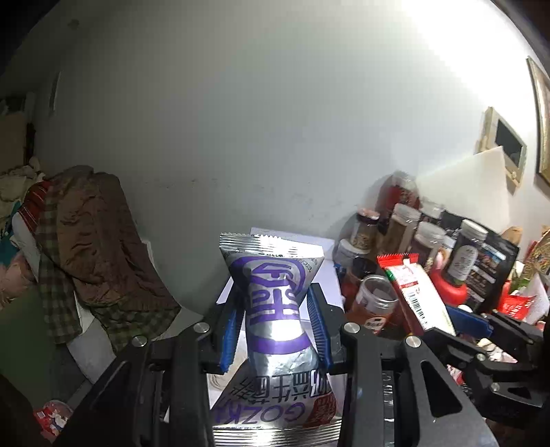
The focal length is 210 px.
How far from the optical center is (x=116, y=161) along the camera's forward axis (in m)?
0.636

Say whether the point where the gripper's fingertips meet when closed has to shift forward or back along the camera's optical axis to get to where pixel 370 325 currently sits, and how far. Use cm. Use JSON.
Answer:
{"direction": "forward", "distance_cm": 20.7}

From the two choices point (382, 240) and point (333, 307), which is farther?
point (382, 240)

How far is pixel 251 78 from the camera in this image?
435 mm

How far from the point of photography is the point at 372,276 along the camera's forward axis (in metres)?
0.377

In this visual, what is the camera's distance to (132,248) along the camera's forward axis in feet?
2.106

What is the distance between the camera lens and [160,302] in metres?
0.675

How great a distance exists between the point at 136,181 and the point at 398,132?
0.845 metres

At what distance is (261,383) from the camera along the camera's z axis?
6.0 cm

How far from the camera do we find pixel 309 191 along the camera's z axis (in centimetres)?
51.8

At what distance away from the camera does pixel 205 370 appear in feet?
0.206

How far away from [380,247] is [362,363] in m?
0.435

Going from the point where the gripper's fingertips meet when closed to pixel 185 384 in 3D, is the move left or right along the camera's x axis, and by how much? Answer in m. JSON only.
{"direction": "left", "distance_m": 0.027}

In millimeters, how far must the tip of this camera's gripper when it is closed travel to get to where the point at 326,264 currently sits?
397

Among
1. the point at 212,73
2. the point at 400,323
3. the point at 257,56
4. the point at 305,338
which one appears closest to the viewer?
the point at 305,338

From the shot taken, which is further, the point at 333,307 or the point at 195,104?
the point at 195,104

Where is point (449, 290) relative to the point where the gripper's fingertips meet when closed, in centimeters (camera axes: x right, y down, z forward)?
(32.2, 7.2, 14.8)

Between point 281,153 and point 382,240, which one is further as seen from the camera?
point 281,153

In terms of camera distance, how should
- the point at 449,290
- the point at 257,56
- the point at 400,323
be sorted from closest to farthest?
the point at 449,290, the point at 400,323, the point at 257,56

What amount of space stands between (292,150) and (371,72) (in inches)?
11.63

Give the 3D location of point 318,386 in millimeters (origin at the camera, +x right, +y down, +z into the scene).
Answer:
(16, 57, 62)

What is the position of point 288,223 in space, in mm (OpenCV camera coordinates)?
(37, -25, 564)

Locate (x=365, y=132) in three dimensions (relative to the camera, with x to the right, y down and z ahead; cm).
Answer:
(21.6, -23.8, 42.5)

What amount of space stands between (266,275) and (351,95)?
49.5 centimetres

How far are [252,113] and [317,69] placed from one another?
0.665 feet

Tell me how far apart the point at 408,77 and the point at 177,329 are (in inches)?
40.29

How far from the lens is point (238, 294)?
10.4 cm
